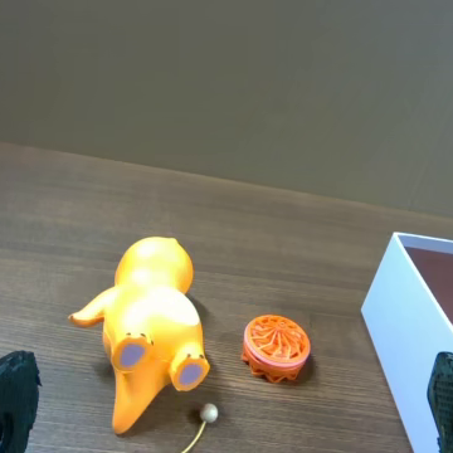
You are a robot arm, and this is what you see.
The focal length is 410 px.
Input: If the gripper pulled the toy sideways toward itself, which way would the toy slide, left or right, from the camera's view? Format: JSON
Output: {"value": "right"}
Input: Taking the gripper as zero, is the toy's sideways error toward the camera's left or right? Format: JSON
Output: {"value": "left"}
